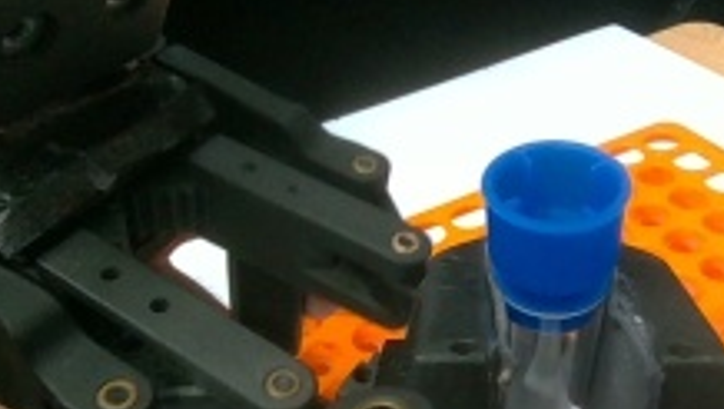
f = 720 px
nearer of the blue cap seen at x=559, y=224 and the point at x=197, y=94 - The blue cap seen at x=559, y=224
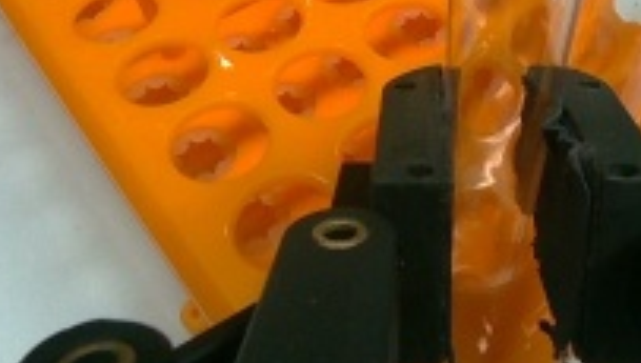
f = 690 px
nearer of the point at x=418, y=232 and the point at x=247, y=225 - The point at x=418, y=232
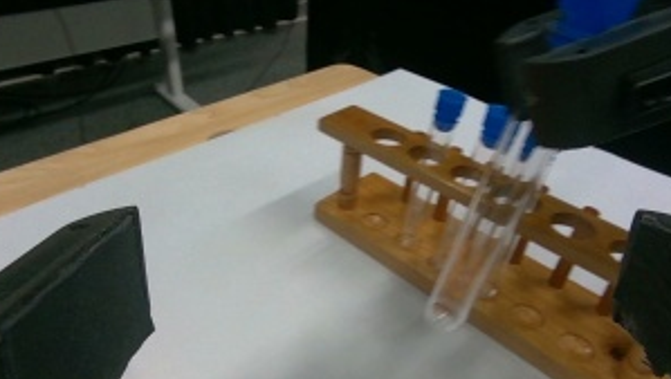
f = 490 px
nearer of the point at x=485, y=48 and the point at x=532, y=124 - The point at x=532, y=124
